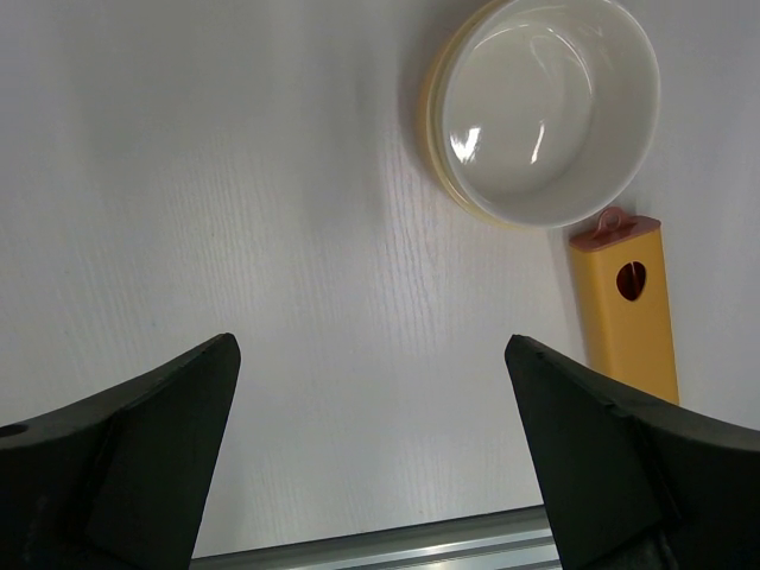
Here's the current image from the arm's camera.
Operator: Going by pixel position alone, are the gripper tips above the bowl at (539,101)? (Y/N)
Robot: N.
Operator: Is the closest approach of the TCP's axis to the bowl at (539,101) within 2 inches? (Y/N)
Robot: N.
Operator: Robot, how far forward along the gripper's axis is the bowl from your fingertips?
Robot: 7.0 inches.
